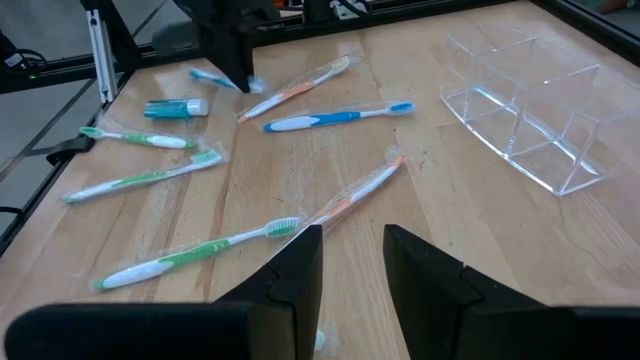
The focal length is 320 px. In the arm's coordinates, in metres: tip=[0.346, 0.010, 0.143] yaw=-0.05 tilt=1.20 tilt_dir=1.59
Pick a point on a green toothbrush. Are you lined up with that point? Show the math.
Green toothbrush: at (281, 226)
Going straight down, the gripper lands: below the image
Error right in the image ≈ -0.069 m
Error up in the image ≈ 0.115 m
Image right, in the arm's axes = (cos(yaw), sin(yaw)) = (cos(-0.05), sin(-0.05)) = (0.999, -0.050)
Image up, in the arm's axes = (-sin(yaw), cos(yaw)) = (0.050, 0.999)
Move = error right * image right + error up * image up = -0.069 * (0.999, -0.050) + 0.115 * (0.050, 0.999) = (-0.063, 0.118) m
New position = tip + move = (0.346, 0.010) + (-0.063, 0.118) = (0.283, 0.128) m
Length of the move = sqrt((-0.063)^2 + 0.118^2) = 0.134 m
Lined up (within 0.02 m)? 0.134 >= 0.02, so no
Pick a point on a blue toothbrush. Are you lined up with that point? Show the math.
Blue toothbrush: at (316, 120)
Going straight down, the gripper lands: below the image
Error right in the image ≈ -0.040 m
Error up in the image ≈ 0.273 m
Image right, in the arm's axes = (cos(yaw), sin(yaw)) = (cos(-0.05), sin(-0.05)) = (0.999, -0.050)
Image up, in the arm's axes = (-sin(yaw), cos(yaw)) = (0.050, 0.999)
Move = error right * image right + error up * image up = -0.040 * (0.999, -0.050) + 0.273 * (0.050, 0.999) = (-0.026, 0.275) m
New position = tip + move = (0.346, 0.010) + (-0.026, 0.275) = (0.320, 0.285) m
Length of the move = sqrt((-0.026)^2 + 0.275^2) = 0.276 m
Lined up (within 0.02 m)? 0.276 >= 0.02, so no
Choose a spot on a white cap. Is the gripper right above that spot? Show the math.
White cap: at (196, 104)
Going straight down, the gripper lands: below the image
Error right in the image ≈ -0.206 m
Error up in the image ≈ 0.331 m
Image right, in the arm's axes = (cos(yaw), sin(yaw)) = (cos(-0.05), sin(-0.05)) = (0.999, -0.050)
Image up, in the arm's axes = (-sin(yaw), cos(yaw)) = (0.050, 0.999)
Move = error right * image right + error up * image up = -0.206 * (0.999, -0.050) + 0.331 * (0.050, 0.999) = (-0.189, 0.341) m
New position = tip + move = (0.346, 0.010) + (-0.189, 0.341) = (0.157, 0.351) m
Length of the move = sqrt((-0.189)^2 + 0.341^2) = 0.390 m
Lined up (within 0.02 m)? 0.390 >= 0.02, so no
